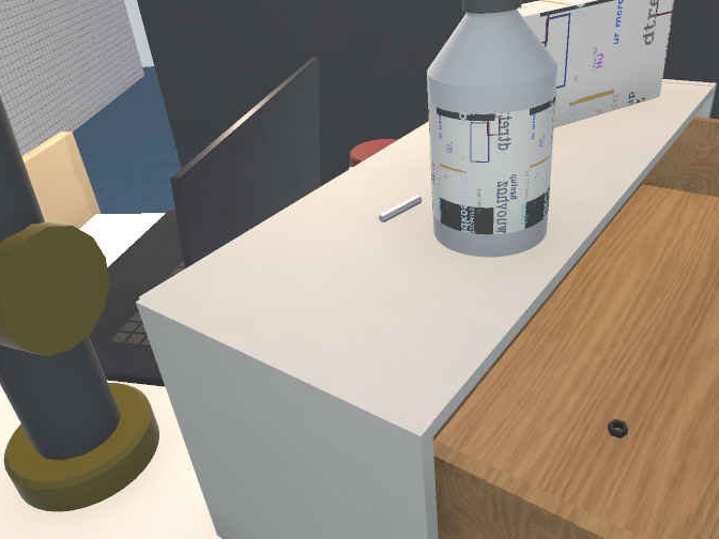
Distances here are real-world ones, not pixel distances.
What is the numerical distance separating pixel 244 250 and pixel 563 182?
0.732 feet

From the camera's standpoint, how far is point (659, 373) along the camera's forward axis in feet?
1.35

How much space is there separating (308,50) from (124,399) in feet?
2.55

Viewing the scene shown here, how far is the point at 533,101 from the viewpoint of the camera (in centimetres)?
32.0

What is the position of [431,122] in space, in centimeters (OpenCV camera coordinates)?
(4.0, -8.2, 34.9)

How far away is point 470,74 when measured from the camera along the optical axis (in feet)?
1.04

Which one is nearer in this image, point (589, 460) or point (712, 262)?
point (589, 460)

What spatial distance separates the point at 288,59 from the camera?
45.30 inches

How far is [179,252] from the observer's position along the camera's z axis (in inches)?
32.70

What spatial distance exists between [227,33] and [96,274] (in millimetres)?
805

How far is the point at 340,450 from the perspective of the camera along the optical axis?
11.75 inches

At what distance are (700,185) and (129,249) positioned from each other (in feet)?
2.25

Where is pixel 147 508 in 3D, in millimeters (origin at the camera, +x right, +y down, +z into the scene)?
(-169, 190, 500)

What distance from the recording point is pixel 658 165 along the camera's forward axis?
2.043 ft

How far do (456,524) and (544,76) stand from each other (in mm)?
223

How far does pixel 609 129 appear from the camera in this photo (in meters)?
0.51

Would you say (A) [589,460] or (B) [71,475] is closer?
(A) [589,460]

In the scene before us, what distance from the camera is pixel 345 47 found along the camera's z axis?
112.2 cm

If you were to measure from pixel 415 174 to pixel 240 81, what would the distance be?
815 mm

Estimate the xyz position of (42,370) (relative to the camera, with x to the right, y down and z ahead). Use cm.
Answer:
(-23.3, 7.4, 46.1)
